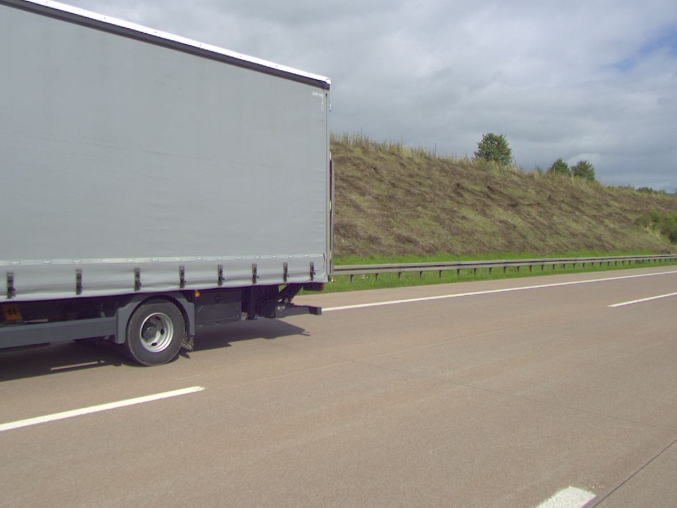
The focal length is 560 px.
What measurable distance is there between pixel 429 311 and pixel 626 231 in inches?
2098

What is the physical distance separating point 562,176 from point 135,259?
71.0 m

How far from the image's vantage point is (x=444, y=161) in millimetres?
50308

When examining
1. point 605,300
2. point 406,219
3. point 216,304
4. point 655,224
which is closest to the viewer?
point 216,304

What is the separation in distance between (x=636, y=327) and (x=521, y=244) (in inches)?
1131

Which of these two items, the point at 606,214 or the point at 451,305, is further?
the point at 606,214

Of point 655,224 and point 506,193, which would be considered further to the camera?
point 655,224

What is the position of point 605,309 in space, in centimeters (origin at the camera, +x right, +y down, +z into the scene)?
(584, 118, 1344)

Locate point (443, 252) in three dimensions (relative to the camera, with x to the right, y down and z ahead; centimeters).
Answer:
(543, -11, 3078)

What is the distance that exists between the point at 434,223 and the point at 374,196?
3.98m

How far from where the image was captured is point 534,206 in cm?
5062

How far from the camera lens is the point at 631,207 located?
7309cm

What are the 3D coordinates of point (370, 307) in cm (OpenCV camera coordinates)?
(69, 117, 1304)

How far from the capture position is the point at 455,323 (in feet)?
34.7

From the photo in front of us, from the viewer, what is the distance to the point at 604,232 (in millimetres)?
52809

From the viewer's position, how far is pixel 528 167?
64467 millimetres

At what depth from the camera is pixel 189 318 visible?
23.0ft

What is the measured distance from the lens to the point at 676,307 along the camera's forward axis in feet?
45.7

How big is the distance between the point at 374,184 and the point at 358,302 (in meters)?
22.5

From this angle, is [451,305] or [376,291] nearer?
[451,305]

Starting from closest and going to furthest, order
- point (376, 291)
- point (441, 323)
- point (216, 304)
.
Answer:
point (216, 304) < point (441, 323) < point (376, 291)

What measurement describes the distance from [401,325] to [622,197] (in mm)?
75980

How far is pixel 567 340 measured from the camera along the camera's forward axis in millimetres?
9002
